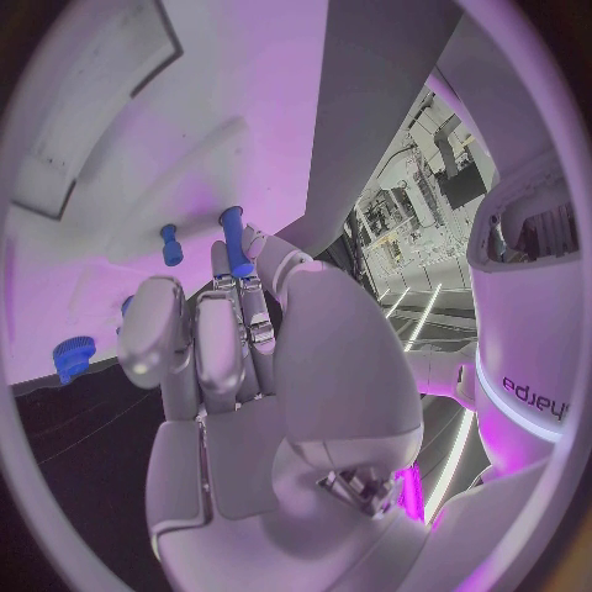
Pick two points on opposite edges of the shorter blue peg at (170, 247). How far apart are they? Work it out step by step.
True size ≈ 2.4 cm
Opposite edges: (165, 224), (175, 265)
Size in pixels = √((175 - 165)² + (265 - 224)²) = 42 px
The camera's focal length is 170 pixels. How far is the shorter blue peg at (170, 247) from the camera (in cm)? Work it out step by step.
Depth = focal length · true size / size in pixels = 170 · 2.4 / 42 = 9.7 cm
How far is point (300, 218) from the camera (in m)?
0.242
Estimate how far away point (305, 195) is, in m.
0.186
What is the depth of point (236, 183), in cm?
10.5
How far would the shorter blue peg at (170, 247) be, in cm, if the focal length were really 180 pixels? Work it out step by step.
Depth = focal length · true size / size in pixels = 180 · 2.4 / 42 = 10.3 cm
